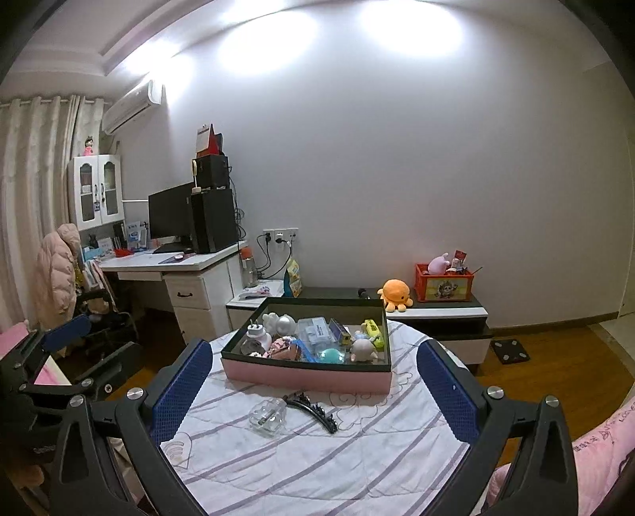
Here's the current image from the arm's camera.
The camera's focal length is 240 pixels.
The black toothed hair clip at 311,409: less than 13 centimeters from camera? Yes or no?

No

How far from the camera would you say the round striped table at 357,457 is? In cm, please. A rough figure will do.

23 centimeters

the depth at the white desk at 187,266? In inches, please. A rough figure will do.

44 inches

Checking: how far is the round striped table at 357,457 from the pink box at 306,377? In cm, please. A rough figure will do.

15 centimeters

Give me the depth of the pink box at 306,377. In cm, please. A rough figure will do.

34 centimeters

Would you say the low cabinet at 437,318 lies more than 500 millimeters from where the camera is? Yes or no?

Yes

